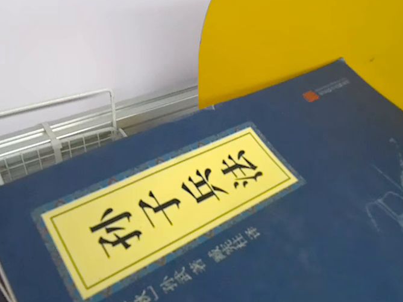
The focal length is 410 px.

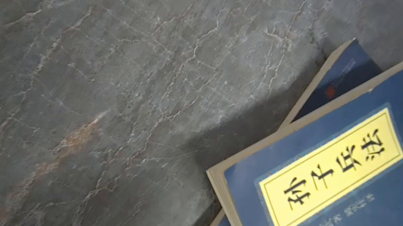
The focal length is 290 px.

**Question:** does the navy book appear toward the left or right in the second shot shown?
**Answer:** right

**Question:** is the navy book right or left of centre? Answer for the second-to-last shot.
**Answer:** right

